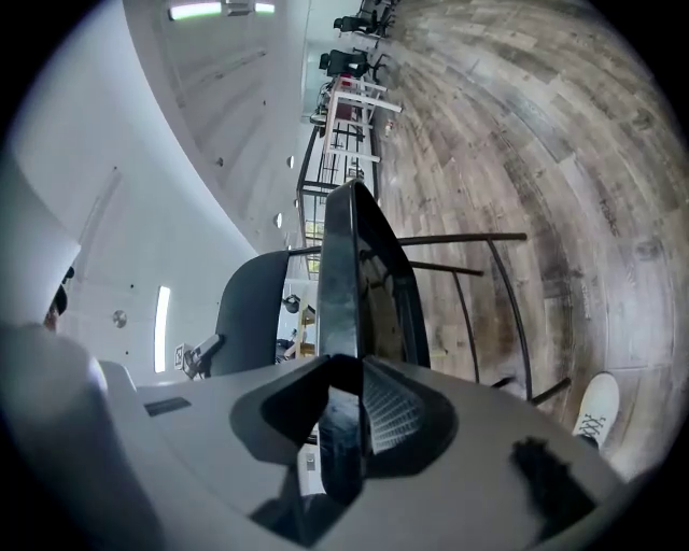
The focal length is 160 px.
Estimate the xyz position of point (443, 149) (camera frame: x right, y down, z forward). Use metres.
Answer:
(0.587, -0.780, 0.761)

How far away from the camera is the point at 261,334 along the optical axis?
34.9 centimetres

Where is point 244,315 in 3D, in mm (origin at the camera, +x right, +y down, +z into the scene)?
(-252, 99, 354)

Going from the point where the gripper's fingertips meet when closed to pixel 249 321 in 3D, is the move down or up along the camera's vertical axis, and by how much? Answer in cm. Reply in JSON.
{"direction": "down", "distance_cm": 5.8}

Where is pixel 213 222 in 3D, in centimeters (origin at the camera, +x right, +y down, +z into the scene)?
(-228.5, -91.7, 224.1)

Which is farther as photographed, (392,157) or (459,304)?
(392,157)

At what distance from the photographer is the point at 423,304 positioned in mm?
953

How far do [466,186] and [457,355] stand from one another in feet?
2.706

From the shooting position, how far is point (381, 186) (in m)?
1.788

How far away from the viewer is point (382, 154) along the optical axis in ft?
5.909

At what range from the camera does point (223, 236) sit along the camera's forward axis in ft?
9.005

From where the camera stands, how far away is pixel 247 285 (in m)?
0.380

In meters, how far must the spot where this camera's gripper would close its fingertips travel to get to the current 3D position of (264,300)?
0.332

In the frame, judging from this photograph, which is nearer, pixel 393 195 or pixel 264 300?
pixel 264 300

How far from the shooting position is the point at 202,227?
2325 mm

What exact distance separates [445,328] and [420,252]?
0.511 metres

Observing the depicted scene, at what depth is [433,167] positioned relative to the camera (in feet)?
2.852

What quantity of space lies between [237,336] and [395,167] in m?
1.811

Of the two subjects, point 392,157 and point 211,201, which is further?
point 211,201

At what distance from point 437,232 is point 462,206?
216mm

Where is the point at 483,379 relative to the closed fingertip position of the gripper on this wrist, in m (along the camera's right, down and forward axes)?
(0.575, 0.379, 0.379)

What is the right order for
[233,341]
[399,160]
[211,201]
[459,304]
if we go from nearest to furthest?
1. [233,341]
2. [459,304]
3. [399,160]
4. [211,201]

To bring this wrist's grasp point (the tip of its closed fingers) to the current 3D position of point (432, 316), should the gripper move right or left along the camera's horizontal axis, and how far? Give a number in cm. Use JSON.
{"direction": "right", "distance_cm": 49.9}

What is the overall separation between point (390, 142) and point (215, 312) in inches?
221.35

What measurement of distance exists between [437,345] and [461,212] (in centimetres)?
71.3

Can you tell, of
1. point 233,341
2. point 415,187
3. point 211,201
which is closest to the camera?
point 233,341

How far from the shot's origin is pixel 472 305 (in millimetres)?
613
